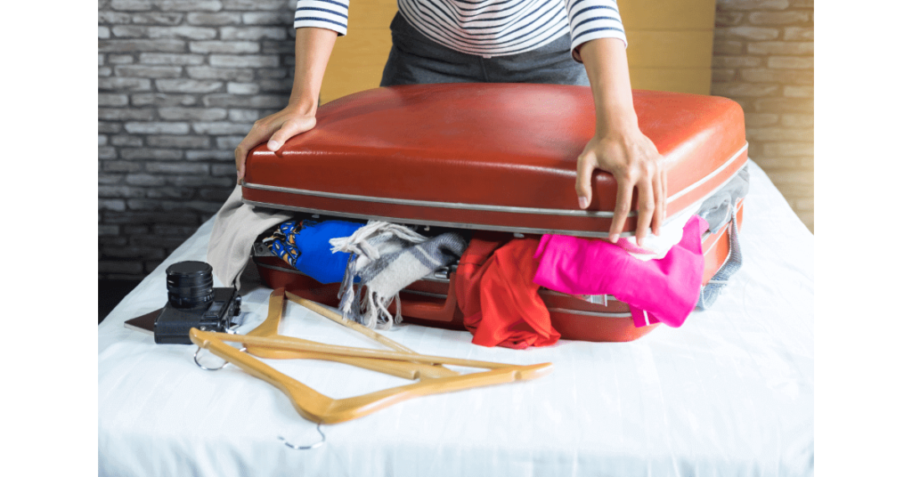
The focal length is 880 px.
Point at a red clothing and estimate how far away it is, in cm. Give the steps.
Pixel: (502, 293)
Opposite edges: (482, 232), (522, 349)
Size in pixels = √((522 - 482)² + (349 - 232)²) = 124 px
Real size ≈ 15.4 cm
Depth = focal length · real size / size in pixels = 880 · 15.4 / 124 = 109.3 cm
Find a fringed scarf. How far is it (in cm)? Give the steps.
Pixel: (387, 268)
Opposite edges: (340, 301), (457, 233)
Size in pixels = √((457 - 340)² + (301 - 233)²) = 135 px
Real size ≈ 17.3 cm
Depth = focal length · real size / size in pixels = 880 · 17.3 / 135 = 112.8 cm
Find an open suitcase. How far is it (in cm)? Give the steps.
Pixel: (490, 178)
Opposite edges: (241, 185), (745, 163)
Size in pixels = √((745 - 241)² + (185 - 163)²) = 504 px
Real size ≈ 66.6 cm
Depth = focal length · real size / size in pixels = 880 · 66.6 / 504 = 116.3 cm
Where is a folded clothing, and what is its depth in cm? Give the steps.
Pixel: (628, 273)
Opposite edges: (540, 262), (700, 281)
Size in pixels = √((700 - 540)² + (281 - 262)²) = 161 px
Real size ≈ 19.5 cm
Depth = focal length · real size / size in pixels = 880 · 19.5 / 161 = 106.6 cm
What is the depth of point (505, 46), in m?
1.593
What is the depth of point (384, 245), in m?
1.145
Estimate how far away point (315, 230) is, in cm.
119.4
